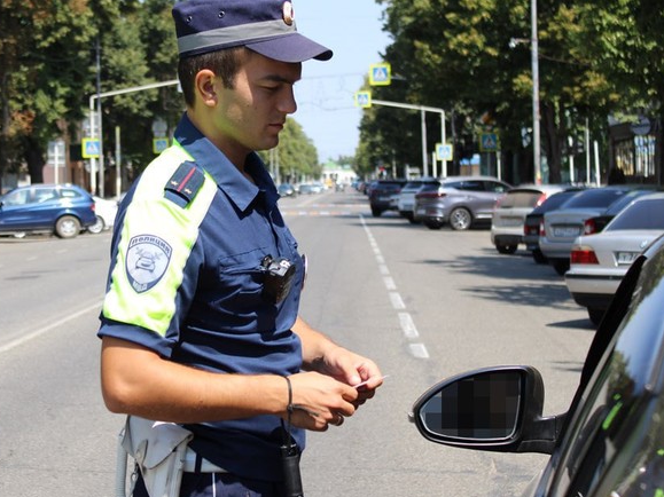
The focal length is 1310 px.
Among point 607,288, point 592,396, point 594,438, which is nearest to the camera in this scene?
point 594,438

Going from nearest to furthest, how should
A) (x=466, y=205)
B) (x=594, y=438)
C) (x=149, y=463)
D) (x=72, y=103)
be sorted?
(x=594, y=438) < (x=149, y=463) < (x=466, y=205) < (x=72, y=103)

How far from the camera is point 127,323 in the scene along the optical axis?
239 cm

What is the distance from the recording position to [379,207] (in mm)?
58168

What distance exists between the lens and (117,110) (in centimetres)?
7113

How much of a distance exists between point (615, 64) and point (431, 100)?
1039 inches

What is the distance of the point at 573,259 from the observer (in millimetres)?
14911

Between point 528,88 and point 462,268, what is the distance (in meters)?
23.7

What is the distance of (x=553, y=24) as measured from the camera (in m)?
45.7

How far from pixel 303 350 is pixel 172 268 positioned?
606mm

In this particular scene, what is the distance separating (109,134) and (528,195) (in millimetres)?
49899

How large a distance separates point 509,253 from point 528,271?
5.67 meters

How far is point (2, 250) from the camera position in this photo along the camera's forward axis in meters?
33.9

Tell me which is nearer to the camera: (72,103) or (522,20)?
(522,20)

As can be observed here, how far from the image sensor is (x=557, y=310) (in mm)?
16357

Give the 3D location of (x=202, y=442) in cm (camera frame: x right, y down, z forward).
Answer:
(-25, 38, 256)

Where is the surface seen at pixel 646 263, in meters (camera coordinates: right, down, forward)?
(0.58, 0.03, 2.41)

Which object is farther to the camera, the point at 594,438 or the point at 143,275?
the point at 143,275

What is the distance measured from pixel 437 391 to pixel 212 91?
76 cm

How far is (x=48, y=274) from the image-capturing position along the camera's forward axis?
23.6 metres

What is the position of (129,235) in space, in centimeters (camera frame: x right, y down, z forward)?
(-38, -2, 245)

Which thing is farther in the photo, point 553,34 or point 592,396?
point 553,34

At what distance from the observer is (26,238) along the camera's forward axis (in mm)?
41747
